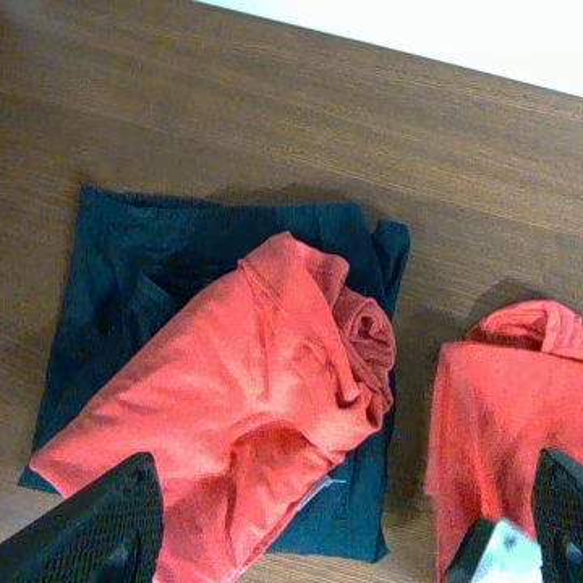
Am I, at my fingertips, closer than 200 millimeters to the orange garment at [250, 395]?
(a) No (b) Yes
(a) No

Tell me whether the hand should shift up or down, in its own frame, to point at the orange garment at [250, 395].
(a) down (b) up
(a) down

